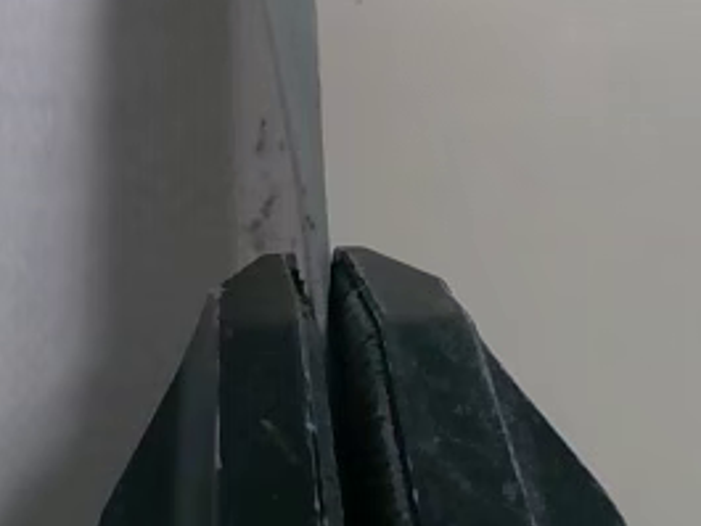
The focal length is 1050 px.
Which of the spot at x=337, y=397 and the spot at x=165, y=117 is at the front, depth-wise?
Answer: The spot at x=337, y=397.
Please report the distance between the lens and the spot at x=101, y=228.
Answer: 11.4cm.
What's the z-distance of the spot at x=167, y=218 from the camera?
Answer: 11.7cm.
